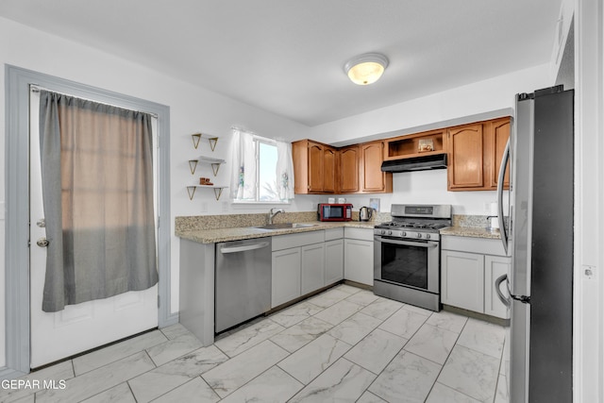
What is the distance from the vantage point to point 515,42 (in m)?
2.09

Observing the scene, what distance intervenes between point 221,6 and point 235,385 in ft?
8.28

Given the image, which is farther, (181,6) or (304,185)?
(304,185)

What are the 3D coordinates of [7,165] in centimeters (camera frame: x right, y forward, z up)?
(-202, 174, 25)

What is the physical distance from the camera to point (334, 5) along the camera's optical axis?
1.69 meters

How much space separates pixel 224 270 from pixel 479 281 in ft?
8.32

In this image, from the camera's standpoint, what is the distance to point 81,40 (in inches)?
79.5

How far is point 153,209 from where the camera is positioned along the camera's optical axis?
96.0 inches

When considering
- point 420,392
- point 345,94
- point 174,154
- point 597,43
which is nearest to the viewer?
point 597,43

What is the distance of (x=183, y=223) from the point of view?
8.63 ft

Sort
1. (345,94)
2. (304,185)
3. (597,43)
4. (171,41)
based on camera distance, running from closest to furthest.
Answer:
(597,43), (171,41), (345,94), (304,185)

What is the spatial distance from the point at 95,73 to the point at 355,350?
3160mm

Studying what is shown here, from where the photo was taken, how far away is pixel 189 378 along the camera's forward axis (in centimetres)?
175

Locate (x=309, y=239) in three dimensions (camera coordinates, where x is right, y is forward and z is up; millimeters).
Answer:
(87, 3123, -464)

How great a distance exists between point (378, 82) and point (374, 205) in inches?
74.2

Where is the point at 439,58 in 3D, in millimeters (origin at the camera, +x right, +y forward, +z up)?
(1253, 2320, 1301)

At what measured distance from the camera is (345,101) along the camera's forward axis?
332cm

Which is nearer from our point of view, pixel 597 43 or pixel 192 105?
pixel 597 43

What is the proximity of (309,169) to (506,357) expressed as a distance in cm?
288

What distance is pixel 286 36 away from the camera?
2000mm

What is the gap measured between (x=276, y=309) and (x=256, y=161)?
188 cm

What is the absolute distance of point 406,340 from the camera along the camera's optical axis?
223cm
